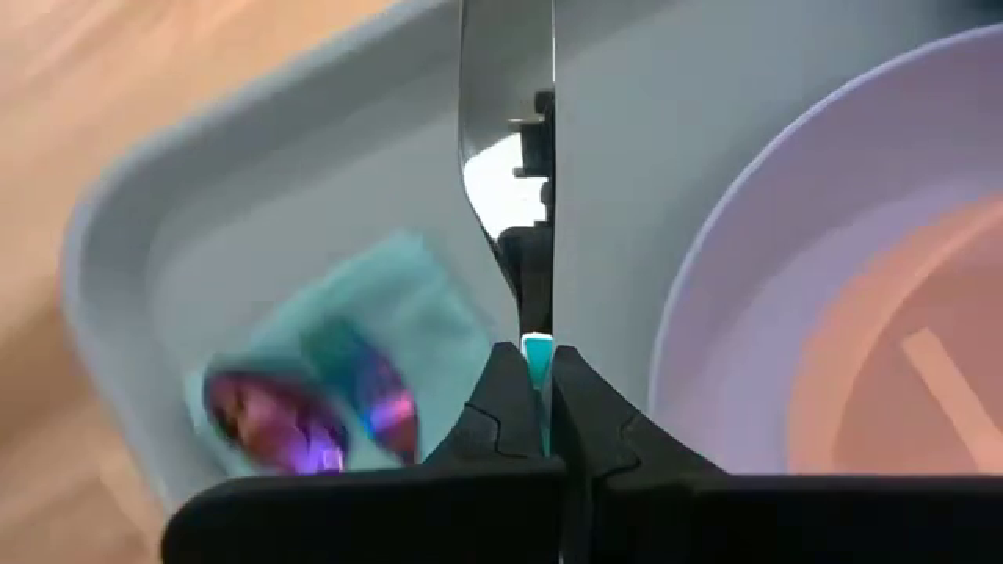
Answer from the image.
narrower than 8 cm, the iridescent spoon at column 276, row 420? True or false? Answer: true
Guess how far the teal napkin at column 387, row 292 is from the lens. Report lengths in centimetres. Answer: about 20.7 cm
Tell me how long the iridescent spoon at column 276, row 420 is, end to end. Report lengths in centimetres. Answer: about 6.2 cm
